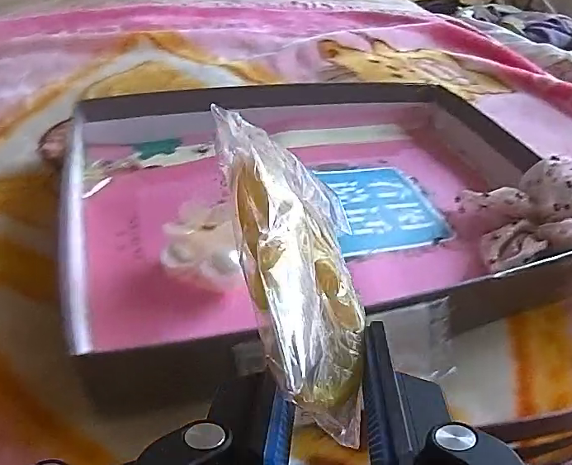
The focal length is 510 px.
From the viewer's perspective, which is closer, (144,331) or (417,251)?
(144,331)

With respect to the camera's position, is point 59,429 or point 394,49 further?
point 394,49

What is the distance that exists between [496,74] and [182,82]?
1.234ft

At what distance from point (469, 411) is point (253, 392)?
0.147m

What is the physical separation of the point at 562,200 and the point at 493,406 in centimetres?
14.7

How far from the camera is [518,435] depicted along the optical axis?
183 mm

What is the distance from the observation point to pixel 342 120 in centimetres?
40.1

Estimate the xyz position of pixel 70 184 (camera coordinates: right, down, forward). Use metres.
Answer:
(-0.118, -0.025, 0.259)

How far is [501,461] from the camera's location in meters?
0.067

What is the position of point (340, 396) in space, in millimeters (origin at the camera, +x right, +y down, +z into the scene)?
(11, 35, 105)

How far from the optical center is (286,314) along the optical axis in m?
0.102

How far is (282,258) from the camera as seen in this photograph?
0.353 feet

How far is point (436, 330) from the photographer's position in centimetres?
20.3

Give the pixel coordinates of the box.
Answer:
(243, 332)

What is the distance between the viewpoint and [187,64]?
19.40 inches

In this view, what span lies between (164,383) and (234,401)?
0.103m

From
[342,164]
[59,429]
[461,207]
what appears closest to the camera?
[59,429]

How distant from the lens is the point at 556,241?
0.263 metres
